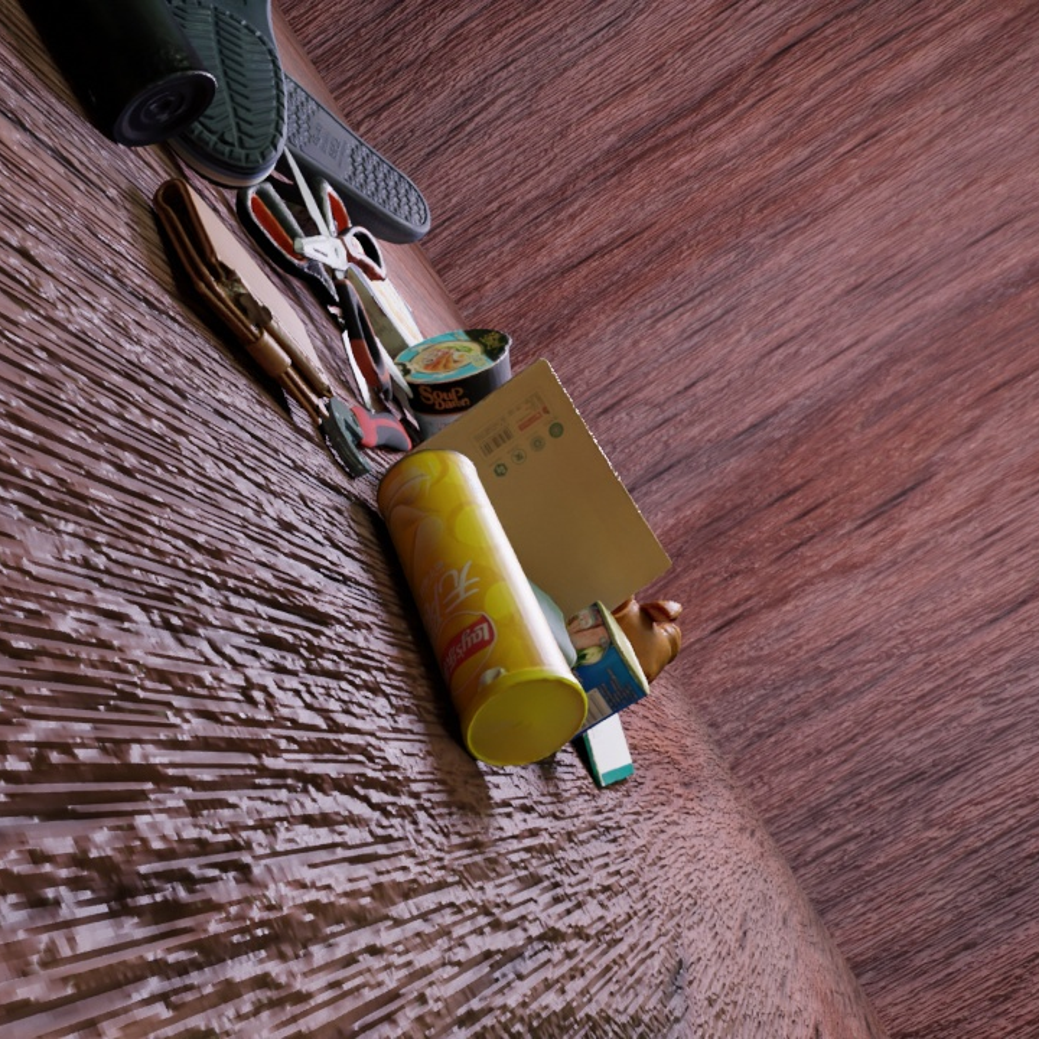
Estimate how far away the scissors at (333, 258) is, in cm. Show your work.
Edge pixels: (284, 155), (392, 370)
Real span across the view ~ 18.7 cm
Span in the image = sqrt((392 - 284)**2 + (370 - 155)**2) = 241 px
Focal length ~ 1320 px
Distance from the camera = focal length * real span / span in the image = 1320 * 18.7 / 241 = 102.4 cm
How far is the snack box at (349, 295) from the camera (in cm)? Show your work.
Edge pixels: (273, 188), (419, 427)
Real span across the view ~ 26.8 cm
Span in the image = sqrt((419 - 273)**2 + (427 - 188)**2) = 280 px
Distance from the camera = focal length * real span / span in the image = 1320 * 26.8 / 280 = 126.3 cm
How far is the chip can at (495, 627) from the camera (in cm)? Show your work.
Edge pixels: (405, 454), (547, 757)
Real span across the view ~ 20.0 cm
Span in the image = sqrt((547 - 405)**2 + (757 - 454)**2) = 335 px
Distance from the camera = focal length * real span / span in the image = 1320 * 20.0 / 335 = 78.8 cm
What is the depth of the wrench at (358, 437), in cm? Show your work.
Edge pixels: (328, 400), (369, 471)
Real span across the view ~ 6.0 cm
Span in the image = sqrt((369 - 328)**2 + (471 - 400)**2) = 82 px
Distance from the camera = focal length * real span / span in the image = 1320 * 6.0 / 82 = 96.6 cm
